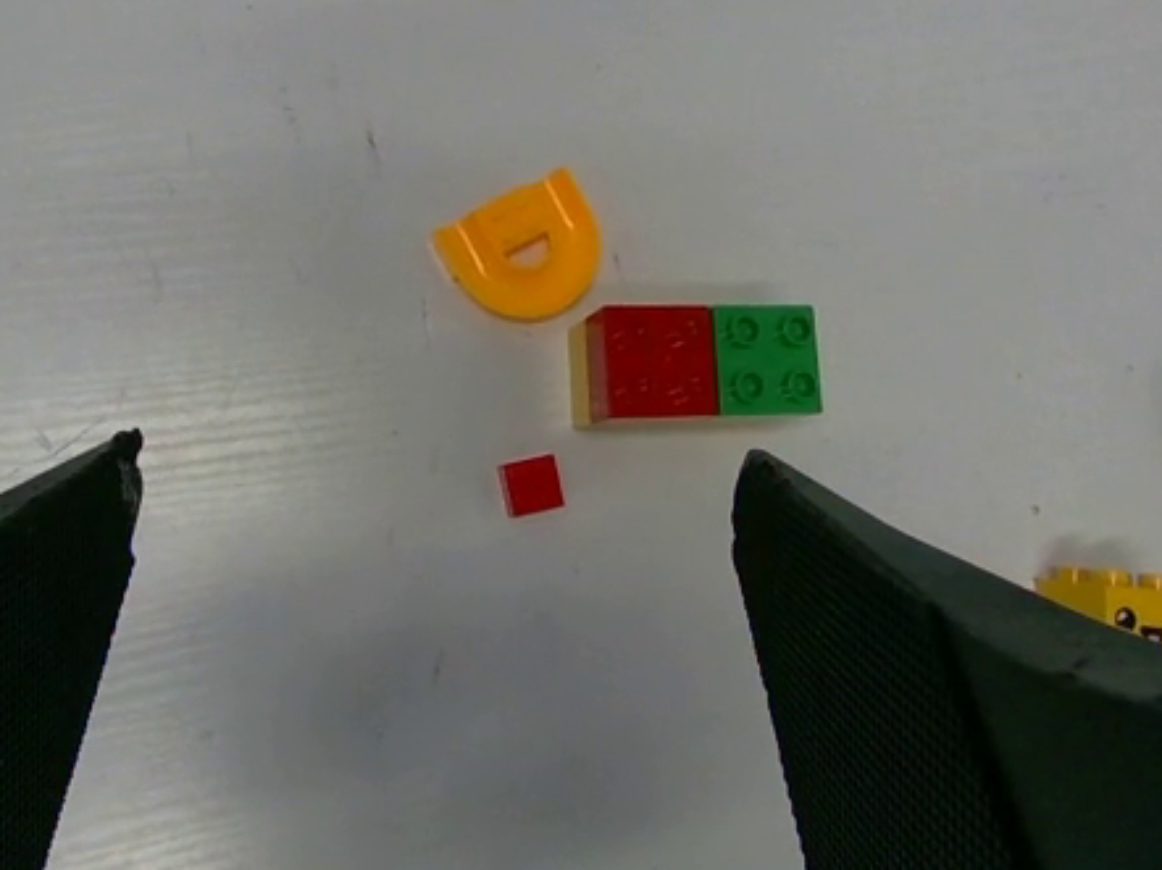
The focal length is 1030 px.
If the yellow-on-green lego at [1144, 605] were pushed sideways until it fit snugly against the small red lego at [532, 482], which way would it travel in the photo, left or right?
Left
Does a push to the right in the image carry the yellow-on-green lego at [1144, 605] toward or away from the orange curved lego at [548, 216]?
Away from
